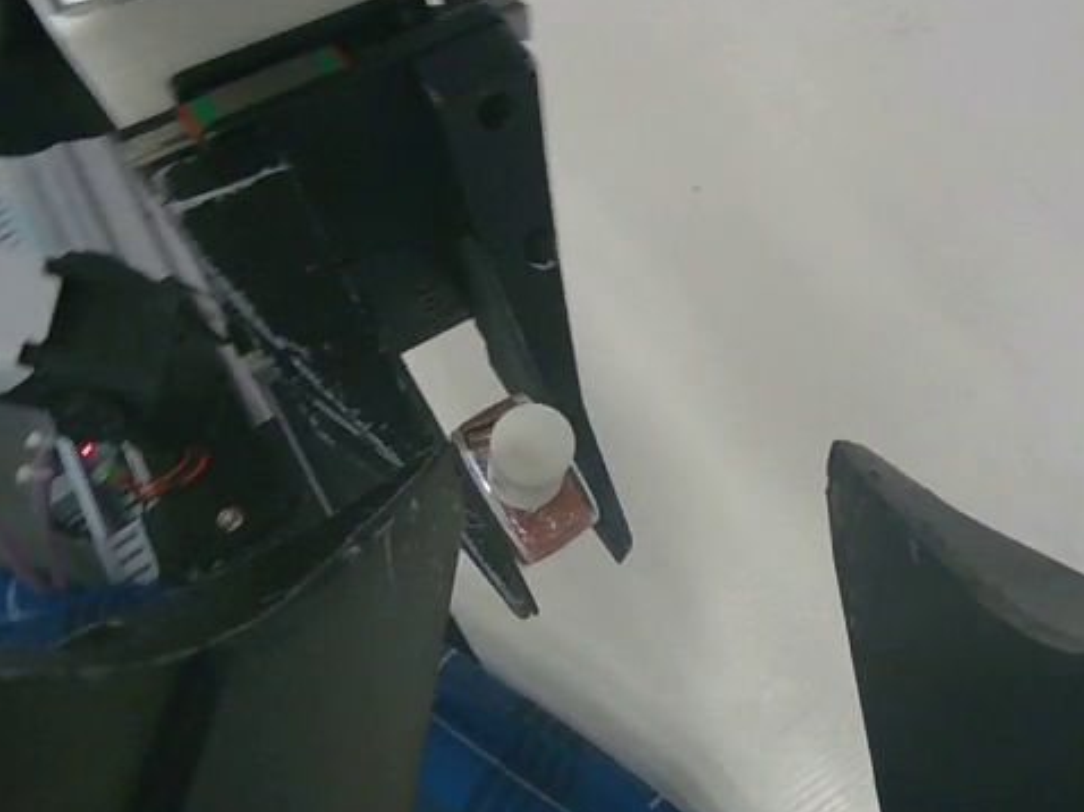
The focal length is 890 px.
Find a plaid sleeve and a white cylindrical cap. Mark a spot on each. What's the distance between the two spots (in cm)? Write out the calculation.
Plaid sleeve: at (527, 808), depth ≈ 41.2 cm
White cylindrical cap: at (531, 441), depth ≈ 16.7 cm
Offset in the image plane ≈ 19.8 cm
Depth offset = 41.2 - 16.7 = 24.5 cm
Total distance = √(offset in the image plane² + depth offset²) = √(19.8² + 24.5²) = 31.5 cm
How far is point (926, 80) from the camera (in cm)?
60.3
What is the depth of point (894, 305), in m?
0.544
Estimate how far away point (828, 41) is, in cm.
62.5
